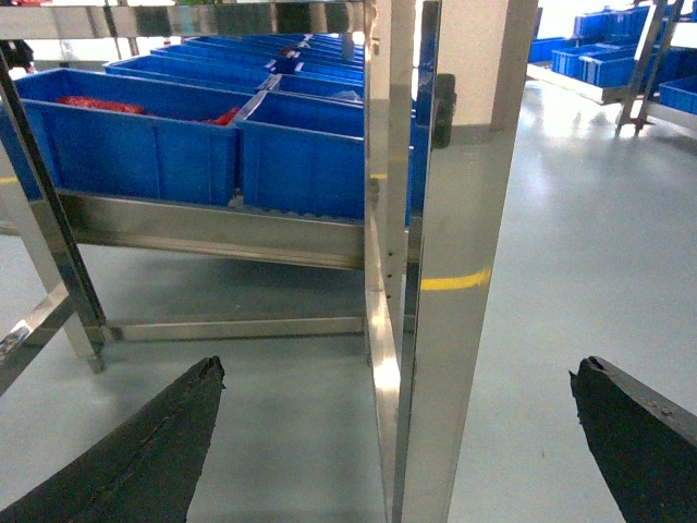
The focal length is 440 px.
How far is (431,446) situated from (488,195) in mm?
179

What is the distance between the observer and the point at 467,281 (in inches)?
8.76

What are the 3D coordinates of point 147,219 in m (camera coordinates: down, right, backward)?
(-0.098, -0.409, -0.848)

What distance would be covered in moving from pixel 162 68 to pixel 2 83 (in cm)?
87.5

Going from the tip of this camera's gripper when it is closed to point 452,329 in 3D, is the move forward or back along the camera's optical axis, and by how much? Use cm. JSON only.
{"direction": "forward", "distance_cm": 13.7}

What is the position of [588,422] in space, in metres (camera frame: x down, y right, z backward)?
(0.033, 0.050, -0.093)

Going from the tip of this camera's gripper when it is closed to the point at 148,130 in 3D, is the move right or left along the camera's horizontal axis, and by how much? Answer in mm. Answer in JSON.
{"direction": "left", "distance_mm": 397}

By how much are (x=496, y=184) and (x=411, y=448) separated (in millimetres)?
188

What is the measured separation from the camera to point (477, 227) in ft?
0.680

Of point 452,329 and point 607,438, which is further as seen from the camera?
point 452,329

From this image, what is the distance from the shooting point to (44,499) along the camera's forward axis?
0.208ft

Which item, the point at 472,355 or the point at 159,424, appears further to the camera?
the point at 472,355

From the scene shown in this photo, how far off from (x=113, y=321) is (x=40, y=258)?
21.4 centimetres

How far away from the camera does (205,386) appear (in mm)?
94

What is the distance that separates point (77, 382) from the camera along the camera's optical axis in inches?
34.47

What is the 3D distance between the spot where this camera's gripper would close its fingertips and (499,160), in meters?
0.126

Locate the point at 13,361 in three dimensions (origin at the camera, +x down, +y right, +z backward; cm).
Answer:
(14.3, -53.2, -67.0)

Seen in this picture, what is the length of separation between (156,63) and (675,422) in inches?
66.05

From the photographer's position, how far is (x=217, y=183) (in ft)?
2.863

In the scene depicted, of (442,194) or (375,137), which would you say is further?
(375,137)

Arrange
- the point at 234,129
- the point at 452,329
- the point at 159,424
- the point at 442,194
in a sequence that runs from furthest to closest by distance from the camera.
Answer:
the point at 234,129
the point at 452,329
the point at 442,194
the point at 159,424

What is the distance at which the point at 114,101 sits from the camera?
42.35 inches

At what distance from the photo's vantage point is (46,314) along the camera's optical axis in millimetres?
746

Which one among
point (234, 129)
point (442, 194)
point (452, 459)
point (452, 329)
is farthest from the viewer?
point (234, 129)

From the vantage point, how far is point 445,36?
161 mm

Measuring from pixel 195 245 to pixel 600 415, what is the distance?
887 millimetres

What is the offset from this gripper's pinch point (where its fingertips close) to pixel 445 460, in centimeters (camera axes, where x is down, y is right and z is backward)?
(10.9, 5.3, -19.7)
